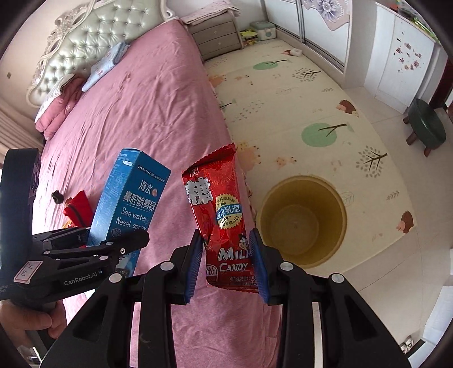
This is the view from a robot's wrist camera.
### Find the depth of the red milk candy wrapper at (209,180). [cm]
12.6

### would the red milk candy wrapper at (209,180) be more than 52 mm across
no

